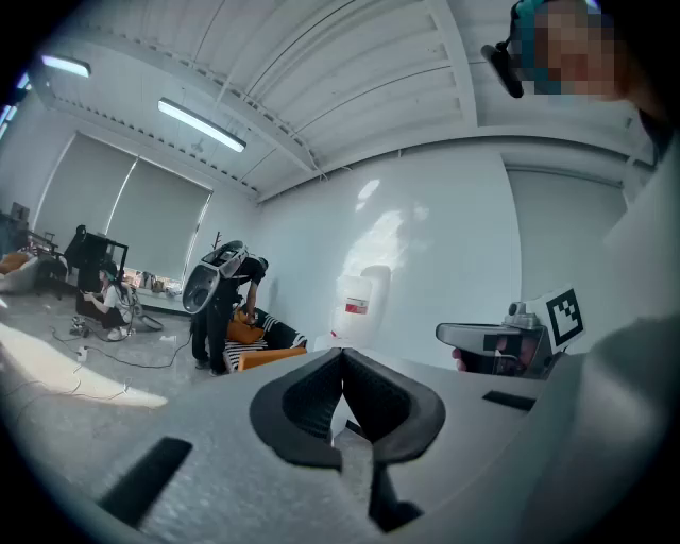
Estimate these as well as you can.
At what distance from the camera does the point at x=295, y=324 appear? 5.7 ft
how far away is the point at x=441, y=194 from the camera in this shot 3.7 ft
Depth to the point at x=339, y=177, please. 6.3 ft
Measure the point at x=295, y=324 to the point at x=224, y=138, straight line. 7.5 ft
